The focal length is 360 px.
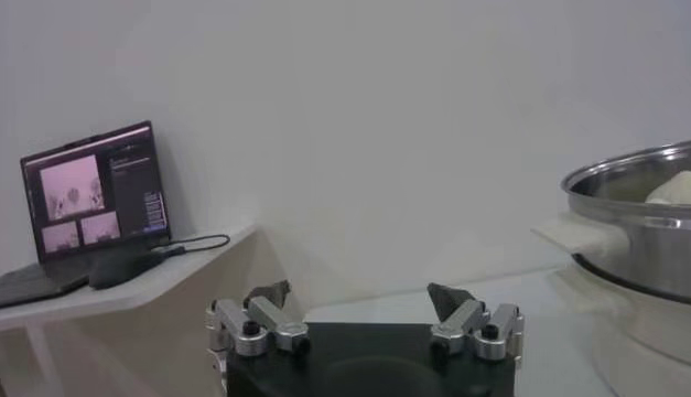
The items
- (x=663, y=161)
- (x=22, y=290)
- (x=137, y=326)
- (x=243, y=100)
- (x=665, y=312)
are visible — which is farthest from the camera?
(x=137, y=326)

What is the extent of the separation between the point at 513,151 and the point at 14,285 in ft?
3.047

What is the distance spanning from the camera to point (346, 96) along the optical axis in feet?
2.297

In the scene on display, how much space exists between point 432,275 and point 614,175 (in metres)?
0.367

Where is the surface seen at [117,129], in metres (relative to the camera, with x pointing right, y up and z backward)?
(-0.496, 0.150, -0.784)

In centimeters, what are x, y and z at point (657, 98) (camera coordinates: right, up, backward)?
(52.2, 16.7, -59.9)

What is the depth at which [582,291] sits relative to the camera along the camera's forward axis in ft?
1.084

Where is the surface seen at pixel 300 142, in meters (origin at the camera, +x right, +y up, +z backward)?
(-0.091, 0.112, -0.730)

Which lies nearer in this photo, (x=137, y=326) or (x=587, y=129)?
(x=587, y=129)

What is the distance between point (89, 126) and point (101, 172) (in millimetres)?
120

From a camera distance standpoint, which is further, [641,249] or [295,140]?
[295,140]

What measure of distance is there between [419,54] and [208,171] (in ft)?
1.605

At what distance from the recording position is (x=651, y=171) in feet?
1.371

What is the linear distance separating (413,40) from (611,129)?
377 mm

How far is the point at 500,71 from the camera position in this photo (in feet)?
2.101

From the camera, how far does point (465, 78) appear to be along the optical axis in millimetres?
654

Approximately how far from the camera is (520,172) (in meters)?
0.656

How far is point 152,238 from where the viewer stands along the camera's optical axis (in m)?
0.771

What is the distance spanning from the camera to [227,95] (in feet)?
2.450

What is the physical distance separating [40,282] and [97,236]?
207 mm

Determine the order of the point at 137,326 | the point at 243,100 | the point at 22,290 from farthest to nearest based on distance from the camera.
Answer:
the point at 137,326 > the point at 243,100 > the point at 22,290

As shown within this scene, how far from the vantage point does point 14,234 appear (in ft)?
2.959

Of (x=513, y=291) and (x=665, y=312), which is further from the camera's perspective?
(x=513, y=291)
